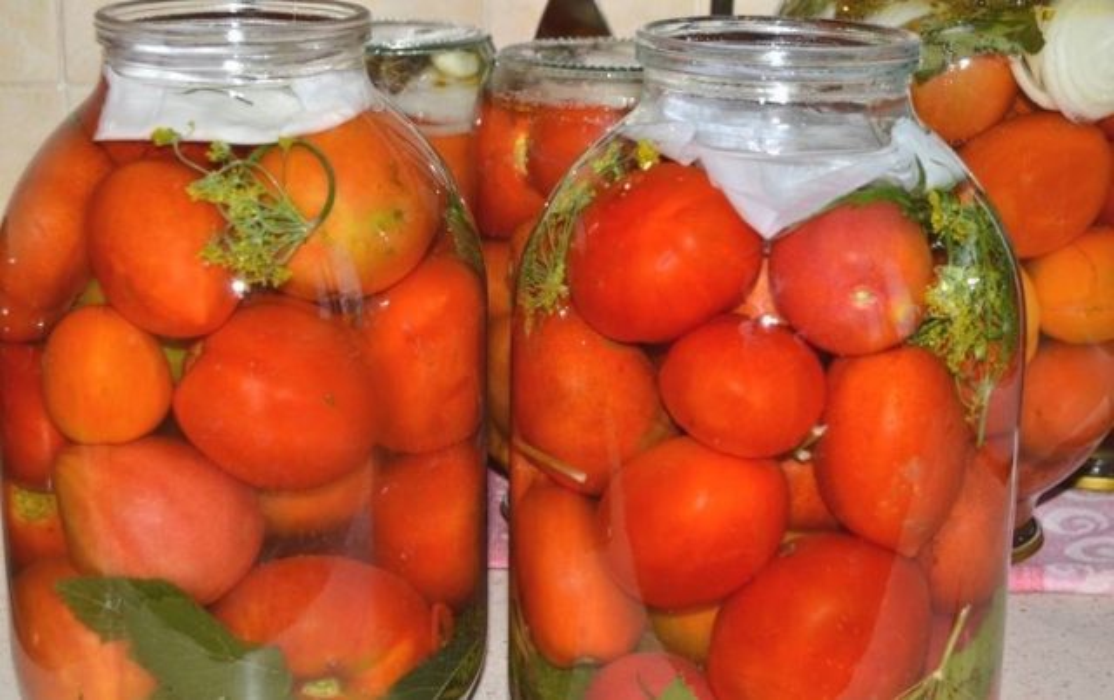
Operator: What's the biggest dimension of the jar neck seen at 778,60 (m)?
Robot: 0.086
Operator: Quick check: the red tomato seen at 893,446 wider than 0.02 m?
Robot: Yes.
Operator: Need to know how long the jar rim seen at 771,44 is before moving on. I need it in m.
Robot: 0.089
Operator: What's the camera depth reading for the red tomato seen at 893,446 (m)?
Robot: 0.760
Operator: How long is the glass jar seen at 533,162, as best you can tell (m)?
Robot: 0.162
